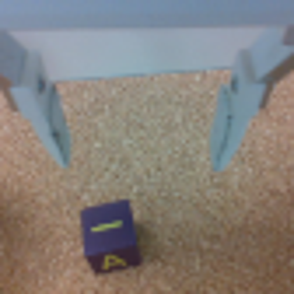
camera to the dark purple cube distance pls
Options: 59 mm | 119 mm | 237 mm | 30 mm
237 mm
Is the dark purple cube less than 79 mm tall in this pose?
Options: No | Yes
Yes
